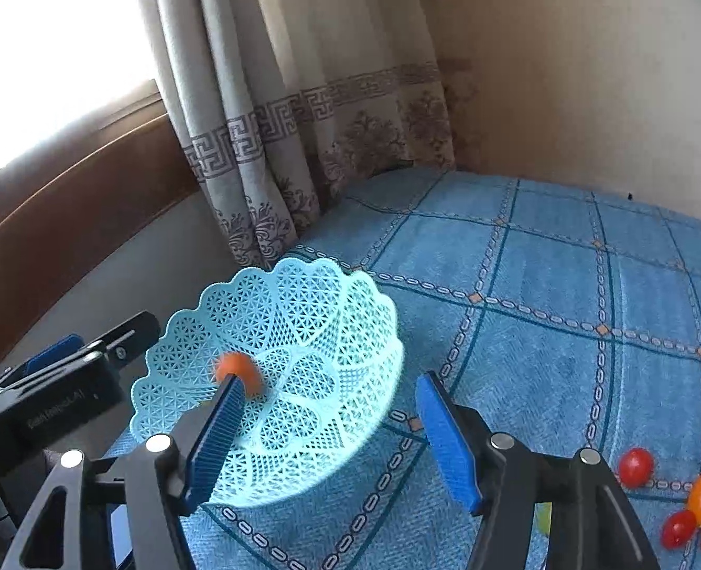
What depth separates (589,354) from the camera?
20.6cm

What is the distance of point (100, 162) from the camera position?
0.857ft

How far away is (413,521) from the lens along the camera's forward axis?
6.04 inches

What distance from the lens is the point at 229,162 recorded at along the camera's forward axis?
0.994 feet

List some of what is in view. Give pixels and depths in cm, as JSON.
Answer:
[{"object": "curtain", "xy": [281, 106], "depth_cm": 33.5}, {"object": "blue patterned cover", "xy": [570, 284], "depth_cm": 26.1}]

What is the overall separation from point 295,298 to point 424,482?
0.625 feet

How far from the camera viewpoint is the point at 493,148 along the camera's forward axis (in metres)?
0.969

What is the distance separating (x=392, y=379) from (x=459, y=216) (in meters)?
0.264

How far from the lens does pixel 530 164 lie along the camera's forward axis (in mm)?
928

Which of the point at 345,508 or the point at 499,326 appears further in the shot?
the point at 499,326

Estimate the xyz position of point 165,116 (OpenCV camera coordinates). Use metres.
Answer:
(-0.222, -0.209, 0.309)

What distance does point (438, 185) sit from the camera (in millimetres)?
468

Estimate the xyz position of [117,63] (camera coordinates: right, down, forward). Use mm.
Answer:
(-340, -339, 302)

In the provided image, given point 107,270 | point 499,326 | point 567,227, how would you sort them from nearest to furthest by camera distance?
point 499,326 < point 107,270 < point 567,227

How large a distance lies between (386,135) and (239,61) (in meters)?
0.365

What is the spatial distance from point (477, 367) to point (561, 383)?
0.230ft

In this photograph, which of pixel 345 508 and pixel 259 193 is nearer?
pixel 345 508

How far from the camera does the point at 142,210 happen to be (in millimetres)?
321
